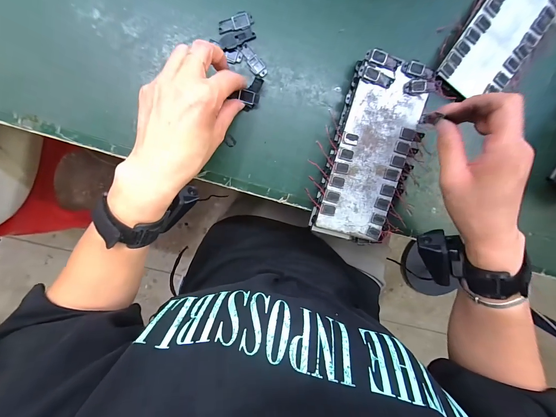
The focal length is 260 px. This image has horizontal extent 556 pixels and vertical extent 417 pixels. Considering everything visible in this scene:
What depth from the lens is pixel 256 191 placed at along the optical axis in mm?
320

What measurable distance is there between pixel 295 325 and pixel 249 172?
0.584 ft

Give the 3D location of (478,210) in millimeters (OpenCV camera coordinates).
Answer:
(176, 1, 227)

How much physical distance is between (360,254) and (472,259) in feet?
0.62

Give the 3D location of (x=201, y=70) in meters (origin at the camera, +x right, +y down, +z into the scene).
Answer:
(-0.069, -0.123, 0.232)

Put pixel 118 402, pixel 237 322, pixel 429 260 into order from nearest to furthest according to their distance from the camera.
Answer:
pixel 118 402, pixel 237 322, pixel 429 260

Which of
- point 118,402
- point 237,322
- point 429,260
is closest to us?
point 118,402

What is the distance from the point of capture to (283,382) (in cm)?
19.5

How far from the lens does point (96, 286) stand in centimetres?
25.8

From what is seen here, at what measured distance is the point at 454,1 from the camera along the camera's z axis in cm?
29.3

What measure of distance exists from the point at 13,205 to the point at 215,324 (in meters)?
0.58

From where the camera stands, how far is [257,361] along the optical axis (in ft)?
0.66

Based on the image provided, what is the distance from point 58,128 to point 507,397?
1.806 feet

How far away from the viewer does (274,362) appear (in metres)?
0.20

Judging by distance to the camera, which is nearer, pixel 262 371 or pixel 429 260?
pixel 262 371

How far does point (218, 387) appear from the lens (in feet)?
0.59

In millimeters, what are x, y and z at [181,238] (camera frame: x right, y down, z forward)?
(-381, 119, 1021)

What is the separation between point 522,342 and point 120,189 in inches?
17.14

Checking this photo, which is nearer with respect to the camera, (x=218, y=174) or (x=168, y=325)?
(x=168, y=325)

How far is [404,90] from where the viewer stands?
0.29m

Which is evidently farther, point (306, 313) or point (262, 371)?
point (306, 313)

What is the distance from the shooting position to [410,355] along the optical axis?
0.783 feet

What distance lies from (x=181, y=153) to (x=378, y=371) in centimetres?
25.0
